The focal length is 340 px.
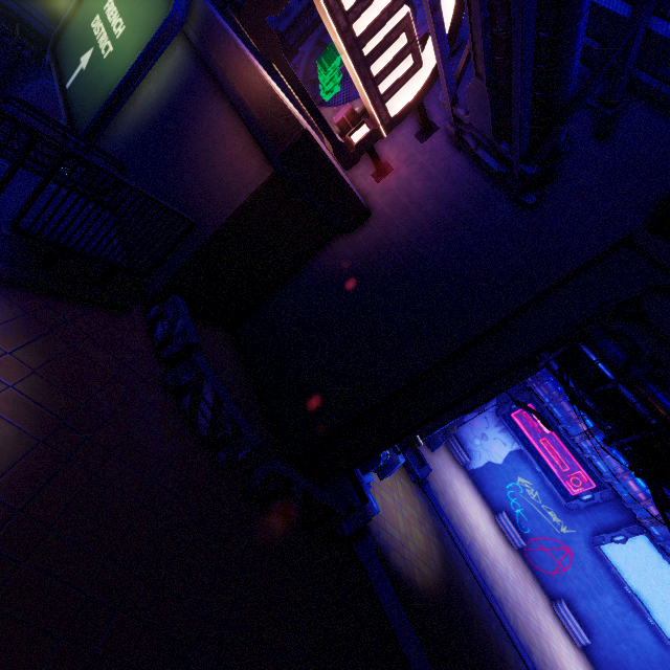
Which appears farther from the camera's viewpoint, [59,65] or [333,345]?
[59,65]

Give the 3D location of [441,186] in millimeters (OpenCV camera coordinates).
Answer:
(2733, -3810, 8617)

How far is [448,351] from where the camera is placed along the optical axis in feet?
25.5

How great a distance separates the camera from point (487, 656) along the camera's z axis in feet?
36.8

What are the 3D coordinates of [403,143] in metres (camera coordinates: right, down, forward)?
(1.92, -5.36, 9.39)

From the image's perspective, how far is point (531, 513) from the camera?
2348 cm

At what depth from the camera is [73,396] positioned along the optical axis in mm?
5727

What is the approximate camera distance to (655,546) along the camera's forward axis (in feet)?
63.1

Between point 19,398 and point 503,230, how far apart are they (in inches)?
380

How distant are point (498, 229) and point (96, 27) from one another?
15464mm

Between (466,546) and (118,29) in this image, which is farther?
(466,546)

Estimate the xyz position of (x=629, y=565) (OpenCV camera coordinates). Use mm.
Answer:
(17717, 13878, 20141)

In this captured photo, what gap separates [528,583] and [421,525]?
1289 centimetres

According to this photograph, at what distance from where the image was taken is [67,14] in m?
13.3

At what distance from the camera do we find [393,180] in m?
9.32

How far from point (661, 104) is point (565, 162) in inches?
62.4

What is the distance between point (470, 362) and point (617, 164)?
5021 mm

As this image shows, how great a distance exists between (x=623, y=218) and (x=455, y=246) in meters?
3.18

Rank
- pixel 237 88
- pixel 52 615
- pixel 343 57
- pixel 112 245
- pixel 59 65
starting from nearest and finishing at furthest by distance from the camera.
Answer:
1. pixel 52 615
2. pixel 343 57
3. pixel 237 88
4. pixel 112 245
5. pixel 59 65

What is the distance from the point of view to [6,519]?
13.6 feet

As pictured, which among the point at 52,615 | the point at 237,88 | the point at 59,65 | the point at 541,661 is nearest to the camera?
the point at 52,615

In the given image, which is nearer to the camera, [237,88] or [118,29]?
[237,88]

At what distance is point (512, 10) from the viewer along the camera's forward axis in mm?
4043
